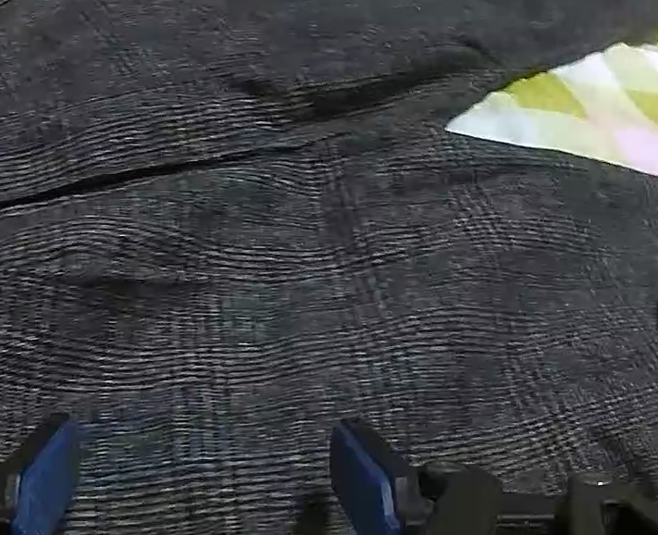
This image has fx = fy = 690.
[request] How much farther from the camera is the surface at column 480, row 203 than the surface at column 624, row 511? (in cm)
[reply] Approximately 17.6 cm
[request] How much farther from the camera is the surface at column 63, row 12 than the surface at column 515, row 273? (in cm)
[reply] Approximately 7.0 cm
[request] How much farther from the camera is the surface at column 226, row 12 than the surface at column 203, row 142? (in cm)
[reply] Approximately 7.4 cm
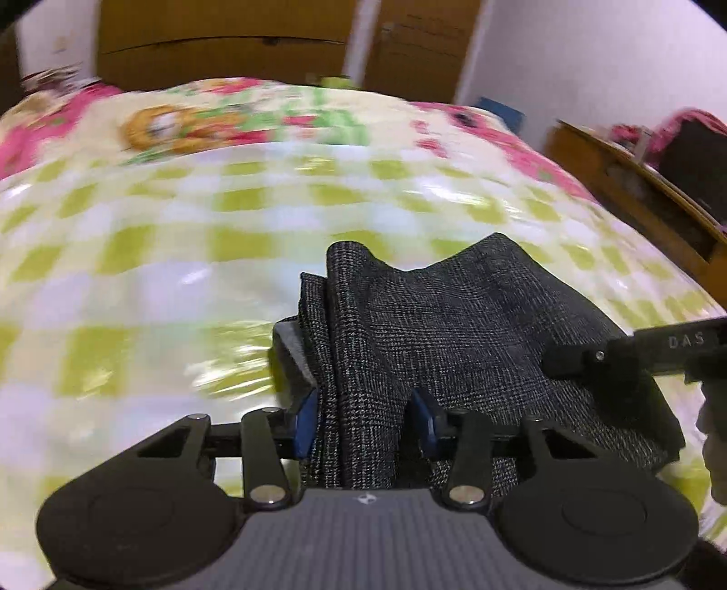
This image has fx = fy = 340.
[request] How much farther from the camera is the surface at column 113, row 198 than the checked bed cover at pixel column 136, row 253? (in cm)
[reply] Approximately 4.4 cm
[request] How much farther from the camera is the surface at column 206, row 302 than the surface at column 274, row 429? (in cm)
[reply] Approximately 13.0 cm
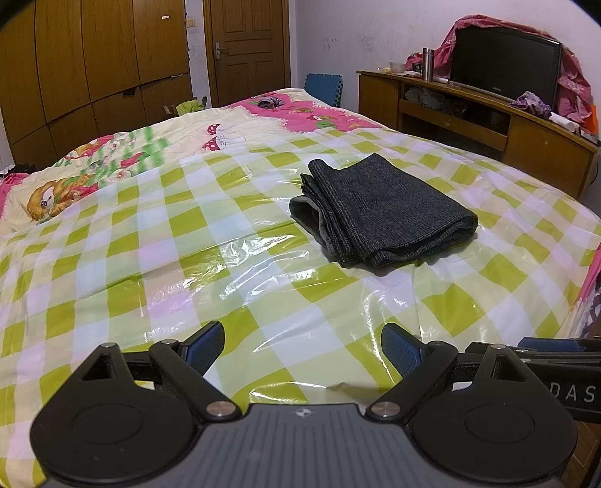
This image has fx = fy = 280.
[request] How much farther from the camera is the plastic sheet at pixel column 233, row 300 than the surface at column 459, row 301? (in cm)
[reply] Approximately 4.5 cm
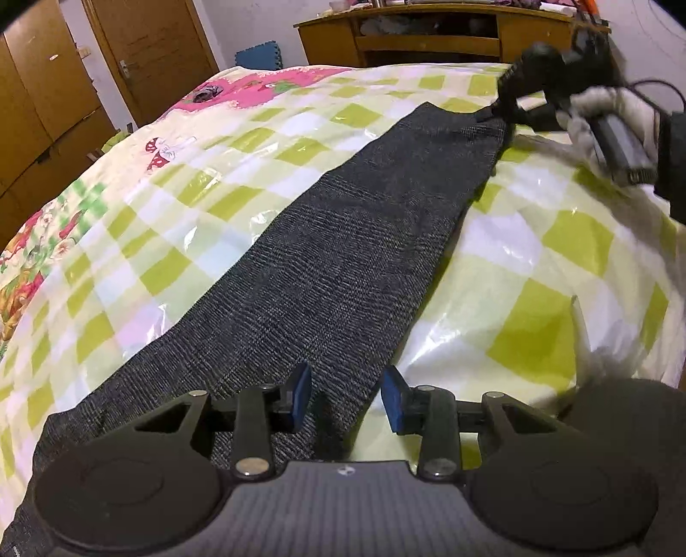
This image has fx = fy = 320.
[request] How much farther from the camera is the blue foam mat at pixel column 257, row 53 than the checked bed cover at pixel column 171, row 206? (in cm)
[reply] Approximately 150.2 cm
